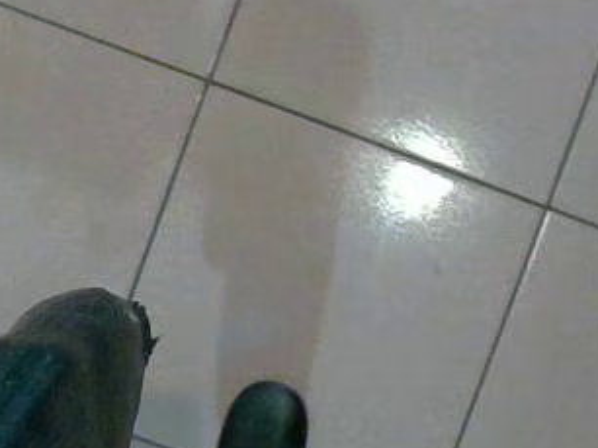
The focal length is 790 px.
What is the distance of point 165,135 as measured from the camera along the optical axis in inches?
25.44

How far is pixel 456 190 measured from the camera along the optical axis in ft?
2.086

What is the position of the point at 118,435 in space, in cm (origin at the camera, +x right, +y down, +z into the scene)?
(-2.0, 2.4, 9.0)

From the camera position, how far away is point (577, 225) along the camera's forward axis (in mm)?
631

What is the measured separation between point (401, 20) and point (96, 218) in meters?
0.288

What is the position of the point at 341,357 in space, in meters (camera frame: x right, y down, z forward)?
(0.034, 0.107, 0.633)

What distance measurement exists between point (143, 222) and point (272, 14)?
19.3 centimetres

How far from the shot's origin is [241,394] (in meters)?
0.638

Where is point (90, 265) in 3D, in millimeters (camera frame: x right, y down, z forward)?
(-166, 34, 647)

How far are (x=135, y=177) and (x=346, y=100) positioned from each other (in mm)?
178

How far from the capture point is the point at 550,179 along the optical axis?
63.4 cm

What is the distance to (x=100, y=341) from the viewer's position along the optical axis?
0.081 m

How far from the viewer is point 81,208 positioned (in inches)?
25.53

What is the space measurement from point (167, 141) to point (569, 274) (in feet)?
1.106

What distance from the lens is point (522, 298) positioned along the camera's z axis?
62.8 centimetres

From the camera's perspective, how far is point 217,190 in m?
0.641

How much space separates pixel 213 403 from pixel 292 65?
0.906 ft

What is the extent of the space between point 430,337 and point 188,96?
10.68 inches
